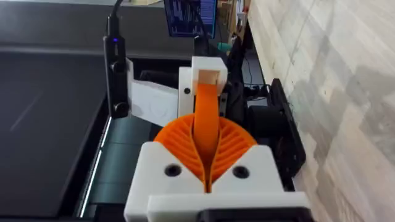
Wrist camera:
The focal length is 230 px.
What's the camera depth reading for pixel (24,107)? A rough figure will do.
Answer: roughly 2.1 m
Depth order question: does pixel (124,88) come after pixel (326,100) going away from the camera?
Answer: yep
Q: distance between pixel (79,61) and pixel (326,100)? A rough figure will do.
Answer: roughly 2.5 m
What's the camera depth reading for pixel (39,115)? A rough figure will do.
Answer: roughly 2.0 m
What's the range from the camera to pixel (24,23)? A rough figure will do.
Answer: roughly 2.3 m
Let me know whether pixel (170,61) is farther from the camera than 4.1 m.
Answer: nope
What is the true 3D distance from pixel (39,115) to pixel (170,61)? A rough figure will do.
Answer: roughly 1.3 m
